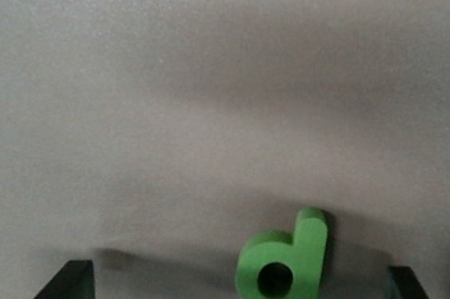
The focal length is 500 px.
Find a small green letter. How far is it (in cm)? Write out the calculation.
Position in the image: (280, 267)
Endpoints: (240, 253), (322, 266)
Size in pixels = sqrt((322 - 240)^2 + (266 - 253)^2) = 83 px
True size: about 2.4 cm
Distance = focal length * true size / size in pixels = 500 * 2.4 / 83 = 14.5 cm
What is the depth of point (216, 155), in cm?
14.5
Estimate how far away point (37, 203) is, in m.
0.151
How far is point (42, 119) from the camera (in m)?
0.146
